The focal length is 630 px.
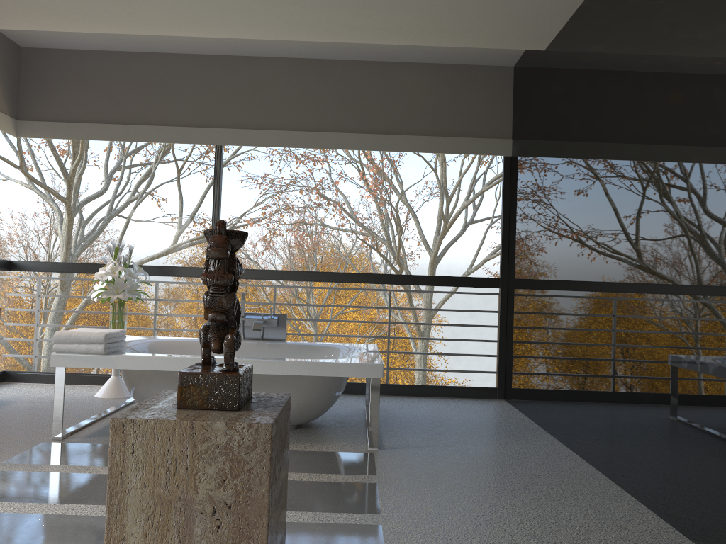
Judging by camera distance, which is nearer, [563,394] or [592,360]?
[592,360]

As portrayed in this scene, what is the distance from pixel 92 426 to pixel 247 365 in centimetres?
315

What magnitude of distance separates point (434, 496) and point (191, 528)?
6.50 feet

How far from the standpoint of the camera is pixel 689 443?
2505 millimetres

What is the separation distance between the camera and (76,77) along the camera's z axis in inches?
222

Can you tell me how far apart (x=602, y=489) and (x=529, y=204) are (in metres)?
2.48

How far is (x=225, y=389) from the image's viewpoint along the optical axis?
1225mm

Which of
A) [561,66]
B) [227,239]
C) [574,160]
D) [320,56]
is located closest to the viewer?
[227,239]

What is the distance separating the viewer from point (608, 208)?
3.40m

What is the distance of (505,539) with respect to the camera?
242cm

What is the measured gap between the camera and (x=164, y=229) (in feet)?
24.7

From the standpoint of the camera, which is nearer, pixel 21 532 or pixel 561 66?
pixel 21 532

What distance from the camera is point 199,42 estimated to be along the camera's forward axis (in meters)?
5.38

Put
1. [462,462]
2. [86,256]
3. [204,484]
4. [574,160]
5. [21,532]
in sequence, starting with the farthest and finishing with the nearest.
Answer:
[86,256] → [574,160] → [462,462] → [21,532] → [204,484]

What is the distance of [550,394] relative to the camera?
4.29 meters

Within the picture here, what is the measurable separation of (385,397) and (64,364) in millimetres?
2707

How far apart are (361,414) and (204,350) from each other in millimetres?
3549

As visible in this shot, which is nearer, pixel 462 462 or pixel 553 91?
pixel 462 462

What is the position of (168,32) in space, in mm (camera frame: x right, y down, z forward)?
(-1441, -1725, 4654)

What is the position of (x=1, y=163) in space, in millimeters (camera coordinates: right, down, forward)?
(-4351, -1235, 7572)

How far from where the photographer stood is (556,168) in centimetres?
433

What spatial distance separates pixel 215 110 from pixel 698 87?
416 cm

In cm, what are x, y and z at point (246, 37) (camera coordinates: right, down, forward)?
(-87, -170, 468)
